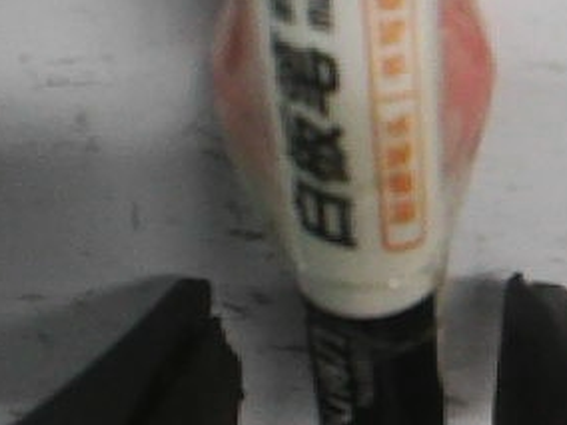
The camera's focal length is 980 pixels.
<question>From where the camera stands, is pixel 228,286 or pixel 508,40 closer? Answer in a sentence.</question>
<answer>Pixel 508,40 sits closer.</answer>
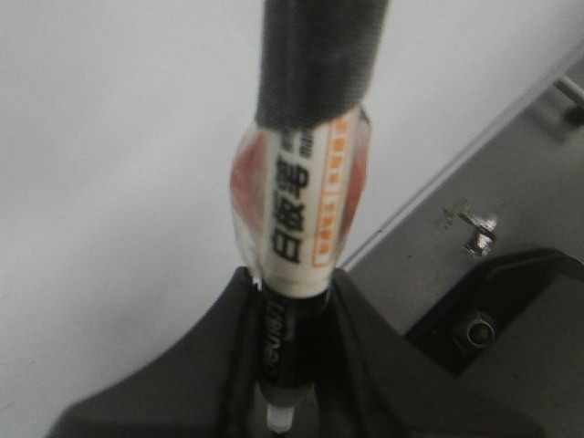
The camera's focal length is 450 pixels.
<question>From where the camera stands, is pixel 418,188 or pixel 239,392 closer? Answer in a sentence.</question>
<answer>Pixel 239,392 sits closer.</answer>
